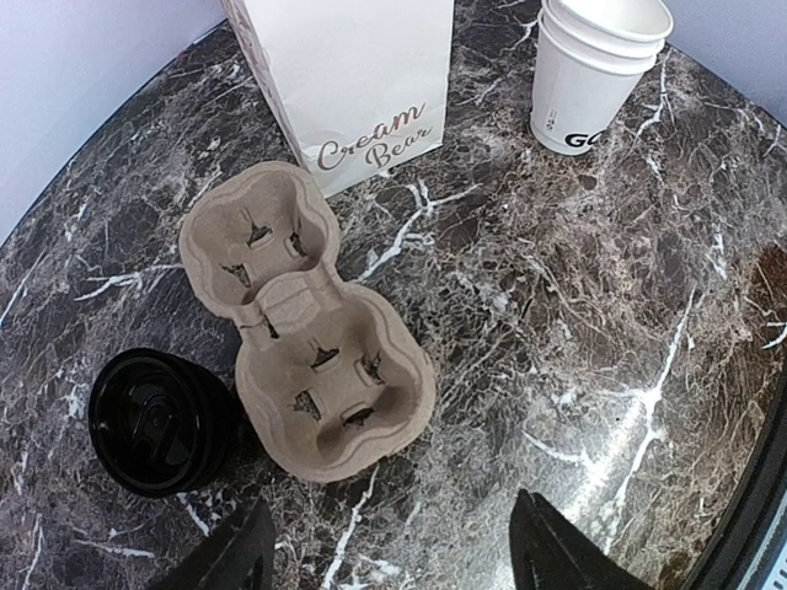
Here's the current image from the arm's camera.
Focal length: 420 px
If I flick the takeout coffee at (160,418) sideways toward whichever left-or-right border of the image is farthest, does it go right or left?
right

To pan the camera from the takeout coffee at (160,418) toward the cardboard cup carrier at (308,358), which way should it not turn, left or right?
left

